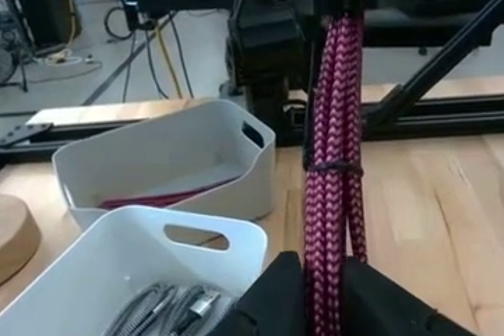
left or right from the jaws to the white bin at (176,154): left
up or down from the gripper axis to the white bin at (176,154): down
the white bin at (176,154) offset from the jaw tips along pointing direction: 404 mm
